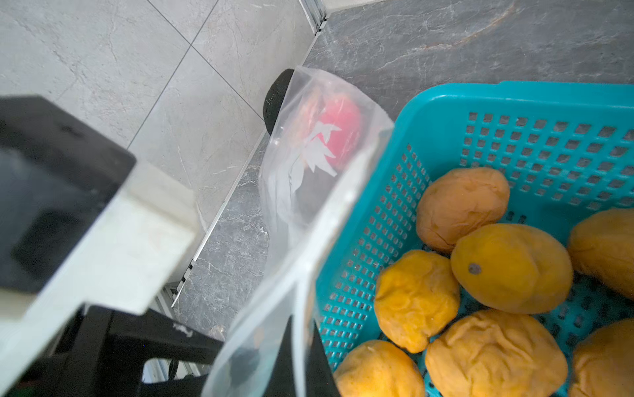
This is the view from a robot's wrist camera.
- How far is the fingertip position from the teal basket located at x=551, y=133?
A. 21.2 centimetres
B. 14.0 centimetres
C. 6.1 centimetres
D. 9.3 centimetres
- A
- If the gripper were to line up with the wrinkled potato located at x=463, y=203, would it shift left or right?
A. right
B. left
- A
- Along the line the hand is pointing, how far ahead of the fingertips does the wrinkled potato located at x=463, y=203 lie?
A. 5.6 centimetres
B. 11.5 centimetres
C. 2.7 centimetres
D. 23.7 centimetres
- B
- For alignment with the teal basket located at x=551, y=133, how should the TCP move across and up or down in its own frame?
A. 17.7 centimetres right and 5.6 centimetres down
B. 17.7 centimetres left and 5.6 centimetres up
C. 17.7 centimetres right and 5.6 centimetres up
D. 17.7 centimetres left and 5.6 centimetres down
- C
